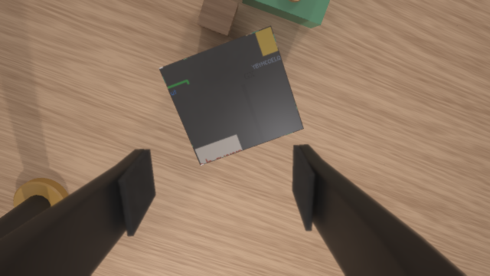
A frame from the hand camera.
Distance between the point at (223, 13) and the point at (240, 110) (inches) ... 9.1
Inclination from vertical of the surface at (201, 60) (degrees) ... 90
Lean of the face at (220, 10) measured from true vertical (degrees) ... 90
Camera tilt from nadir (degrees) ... 15
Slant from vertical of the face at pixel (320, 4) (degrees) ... 90
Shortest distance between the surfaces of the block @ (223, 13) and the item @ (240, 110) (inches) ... 0.6
